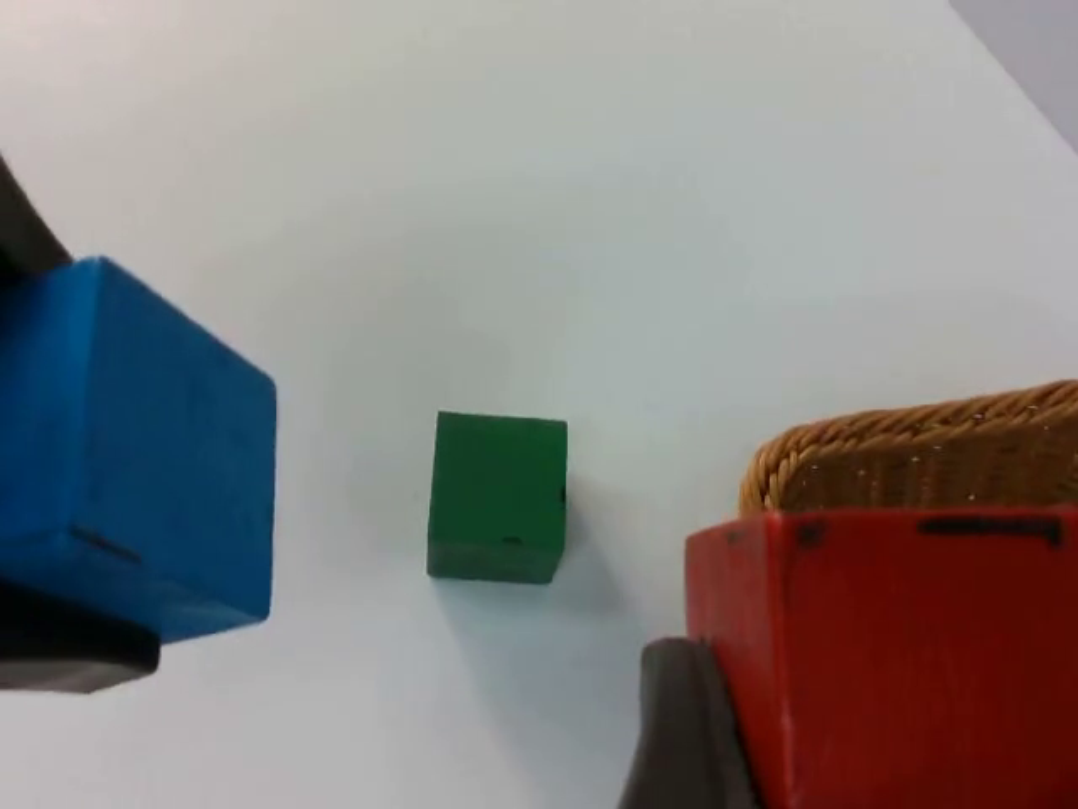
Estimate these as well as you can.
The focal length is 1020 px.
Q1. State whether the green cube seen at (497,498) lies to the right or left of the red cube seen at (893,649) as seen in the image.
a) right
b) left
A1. b) left

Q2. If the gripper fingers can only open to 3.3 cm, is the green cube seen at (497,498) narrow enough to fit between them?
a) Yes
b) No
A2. b) No

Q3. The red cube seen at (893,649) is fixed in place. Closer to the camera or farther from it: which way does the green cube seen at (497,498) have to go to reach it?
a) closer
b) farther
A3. a) closer

